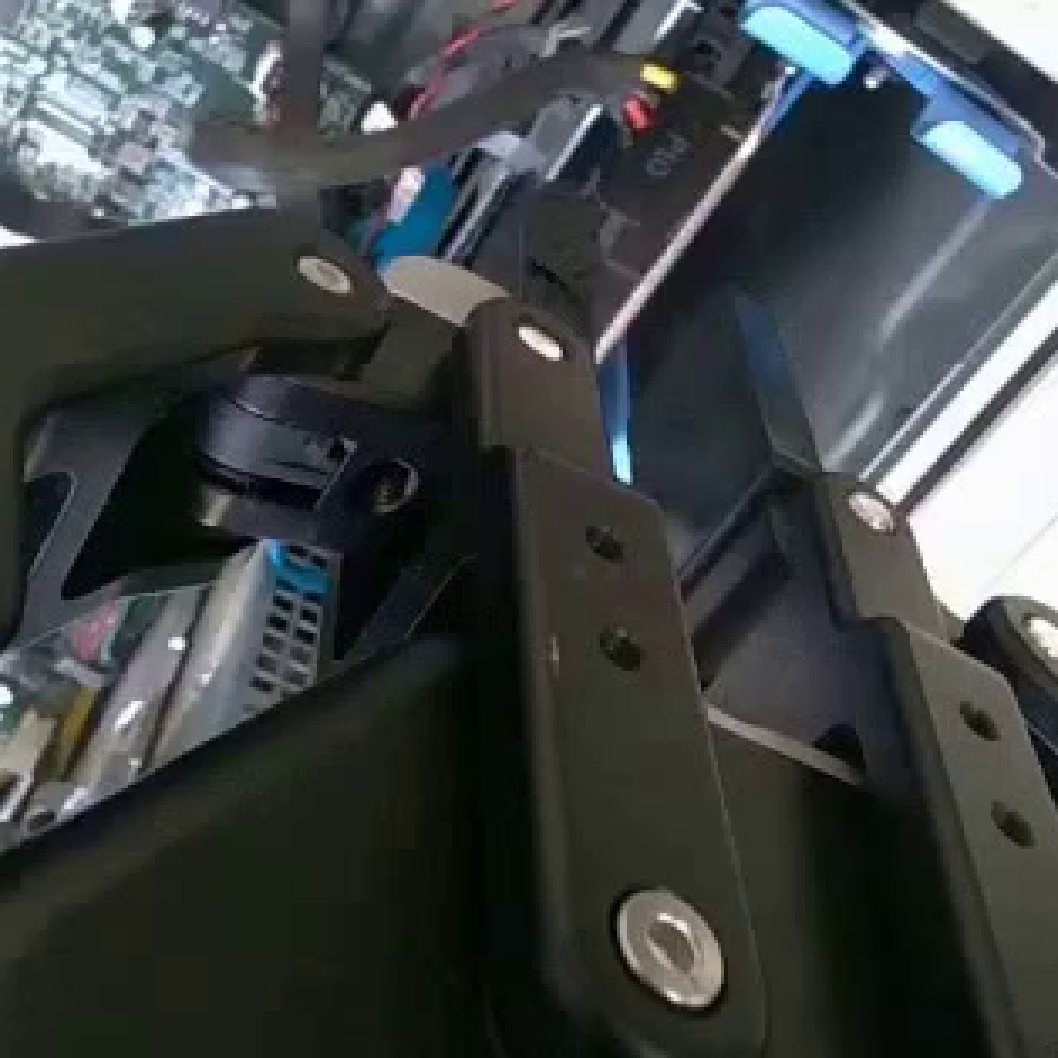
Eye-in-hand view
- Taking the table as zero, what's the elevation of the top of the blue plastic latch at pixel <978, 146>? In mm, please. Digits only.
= 158
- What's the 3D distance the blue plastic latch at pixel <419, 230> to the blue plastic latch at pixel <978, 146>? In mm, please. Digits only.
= 115
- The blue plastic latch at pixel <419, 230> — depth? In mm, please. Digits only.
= 263
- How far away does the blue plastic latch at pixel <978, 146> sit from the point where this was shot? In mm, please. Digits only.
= 190
